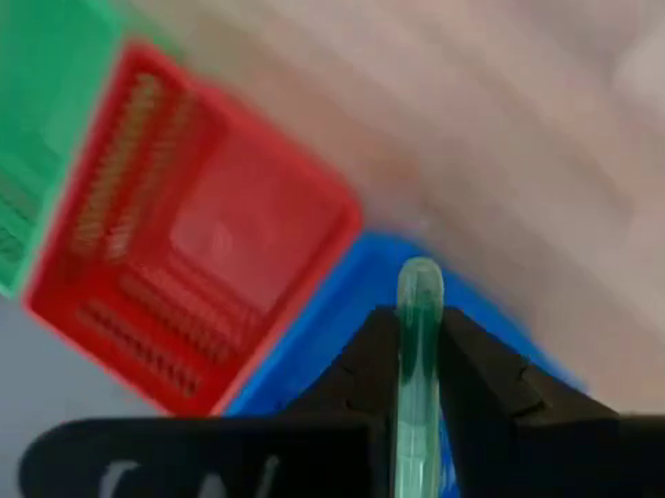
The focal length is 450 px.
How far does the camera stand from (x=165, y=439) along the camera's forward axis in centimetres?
3.6

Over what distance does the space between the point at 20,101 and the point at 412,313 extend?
27.3cm

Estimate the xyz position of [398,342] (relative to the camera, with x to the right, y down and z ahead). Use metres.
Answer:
(0.013, 0.018, 0.087)

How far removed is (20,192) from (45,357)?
13.8cm

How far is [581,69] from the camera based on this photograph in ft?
0.589

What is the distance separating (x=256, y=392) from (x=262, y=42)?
172mm

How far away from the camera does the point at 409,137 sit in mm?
211

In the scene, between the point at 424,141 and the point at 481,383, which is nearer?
the point at 481,383

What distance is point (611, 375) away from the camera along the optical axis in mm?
216

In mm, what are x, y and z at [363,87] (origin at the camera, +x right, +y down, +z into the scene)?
(15, -76, 210)

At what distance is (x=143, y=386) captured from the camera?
235 mm

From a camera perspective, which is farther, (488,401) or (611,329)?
(611,329)

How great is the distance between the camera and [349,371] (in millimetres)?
72

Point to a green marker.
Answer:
(419,296)

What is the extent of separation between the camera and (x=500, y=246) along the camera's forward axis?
0.214 m

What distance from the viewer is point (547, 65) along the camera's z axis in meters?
0.183

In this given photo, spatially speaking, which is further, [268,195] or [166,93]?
[268,195]

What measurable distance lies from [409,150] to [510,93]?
5.2 centimetres
